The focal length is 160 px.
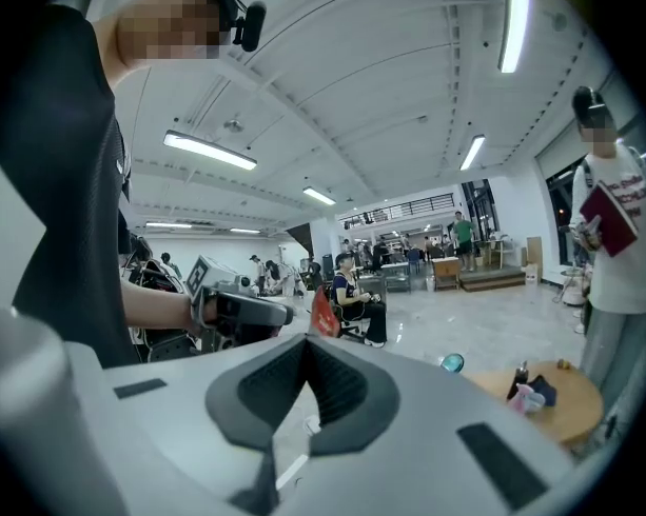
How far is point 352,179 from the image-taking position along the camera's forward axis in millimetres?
3271

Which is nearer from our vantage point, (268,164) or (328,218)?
(268,164)

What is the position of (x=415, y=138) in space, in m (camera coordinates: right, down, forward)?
(1.514, -1.906, 2.035)

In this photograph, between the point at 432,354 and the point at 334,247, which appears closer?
the point at 432,354

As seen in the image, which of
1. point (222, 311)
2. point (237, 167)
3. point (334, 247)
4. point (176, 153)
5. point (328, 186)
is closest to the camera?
point (222, 311)

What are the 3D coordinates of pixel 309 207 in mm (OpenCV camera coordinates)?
(-393, -1471, 4542)

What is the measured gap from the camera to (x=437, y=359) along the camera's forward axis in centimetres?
130.9

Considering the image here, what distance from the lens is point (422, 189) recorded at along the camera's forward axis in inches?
147.24

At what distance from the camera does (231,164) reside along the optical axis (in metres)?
2.056

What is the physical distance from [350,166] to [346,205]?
2094 mm

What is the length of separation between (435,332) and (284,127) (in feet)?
10.815

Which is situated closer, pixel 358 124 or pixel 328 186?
pixel 358 124

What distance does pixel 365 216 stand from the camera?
5580mm

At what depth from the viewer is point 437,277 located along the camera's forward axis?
3523 mm

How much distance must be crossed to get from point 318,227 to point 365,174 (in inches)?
92.58

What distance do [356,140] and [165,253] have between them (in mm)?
3893

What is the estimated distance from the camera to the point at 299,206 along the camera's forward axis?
13.954ft

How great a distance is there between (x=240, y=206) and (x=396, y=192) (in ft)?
13.656

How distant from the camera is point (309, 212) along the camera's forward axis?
179.83 inches

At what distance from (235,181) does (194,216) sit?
1777 mm

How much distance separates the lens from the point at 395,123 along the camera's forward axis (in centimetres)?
174.3

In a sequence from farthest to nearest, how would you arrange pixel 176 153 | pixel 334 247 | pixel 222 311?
1. pixel 334 247
2. pixel 176 153
3. pixel 222 311

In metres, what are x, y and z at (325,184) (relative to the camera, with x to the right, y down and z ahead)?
(0.061, -1.634, 3.377)
